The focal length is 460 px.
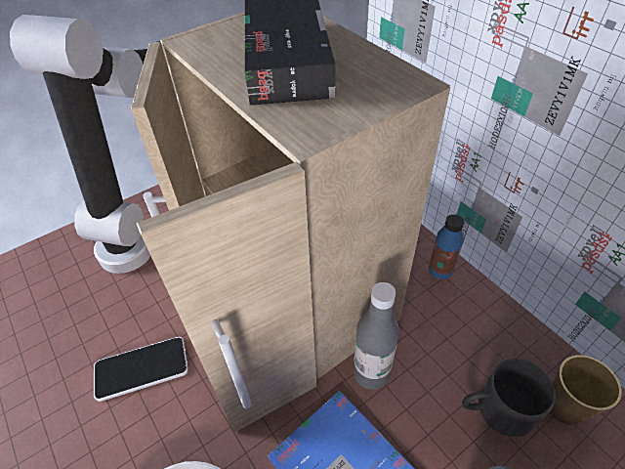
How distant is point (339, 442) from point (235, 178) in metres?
0.427

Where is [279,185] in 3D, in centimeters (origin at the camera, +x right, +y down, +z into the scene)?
(-2.8, -4.2, 39.1)

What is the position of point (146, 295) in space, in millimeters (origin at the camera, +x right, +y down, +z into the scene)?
(-312, 115, 864)

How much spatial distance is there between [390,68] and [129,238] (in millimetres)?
586

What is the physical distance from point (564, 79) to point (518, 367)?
513mm

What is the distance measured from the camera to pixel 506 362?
672 millimetres

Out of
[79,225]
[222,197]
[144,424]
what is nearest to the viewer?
[222,197]

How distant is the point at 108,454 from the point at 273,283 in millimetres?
425

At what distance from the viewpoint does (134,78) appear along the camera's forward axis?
0.816 metres

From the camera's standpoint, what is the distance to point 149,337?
31.68 inches

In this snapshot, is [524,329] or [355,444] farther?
[524,329]

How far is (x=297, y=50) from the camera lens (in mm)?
456

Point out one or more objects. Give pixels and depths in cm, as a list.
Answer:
- phone (140,368): 75.8 cm
- bottle (446,247): 80.1 cm
- mug (516,393): 71.6 cm
- box (286,52): 45.4 cm

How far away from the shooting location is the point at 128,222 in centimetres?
84.3

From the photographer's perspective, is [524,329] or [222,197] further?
[524,329]

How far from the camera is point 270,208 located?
40.5 centimetres

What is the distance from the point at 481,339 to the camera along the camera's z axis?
2.568 feet

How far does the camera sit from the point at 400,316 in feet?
2.645
